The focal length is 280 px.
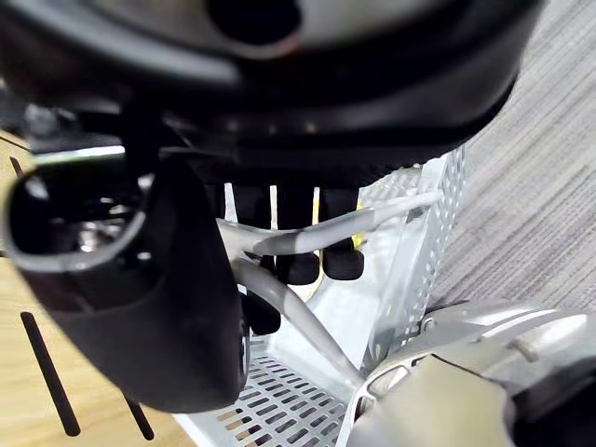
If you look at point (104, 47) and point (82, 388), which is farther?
point (82, 388)

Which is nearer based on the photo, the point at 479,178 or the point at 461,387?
the point at 461,387

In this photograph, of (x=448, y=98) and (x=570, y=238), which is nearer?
(x=448, y=98)

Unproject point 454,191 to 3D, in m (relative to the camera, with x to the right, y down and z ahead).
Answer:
(0.128, -0.031, 0.239)

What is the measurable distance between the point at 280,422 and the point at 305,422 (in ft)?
0.07

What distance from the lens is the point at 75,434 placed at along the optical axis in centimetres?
30.3

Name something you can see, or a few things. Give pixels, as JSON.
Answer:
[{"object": "wire handle", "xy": [372, 219]}]

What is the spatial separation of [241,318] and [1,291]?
0.47 metres

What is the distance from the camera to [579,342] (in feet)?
0.42

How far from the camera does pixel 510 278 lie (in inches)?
21.64

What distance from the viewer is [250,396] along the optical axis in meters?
0.26

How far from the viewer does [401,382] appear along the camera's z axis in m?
0.13

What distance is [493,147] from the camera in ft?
2.00

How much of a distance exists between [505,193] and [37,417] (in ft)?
2.65

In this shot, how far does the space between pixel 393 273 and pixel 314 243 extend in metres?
0.12

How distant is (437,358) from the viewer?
0.448 ft

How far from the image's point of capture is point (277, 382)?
0.29m

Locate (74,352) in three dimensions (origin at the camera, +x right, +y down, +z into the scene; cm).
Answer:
(-30.1, 16.4, 36.7)
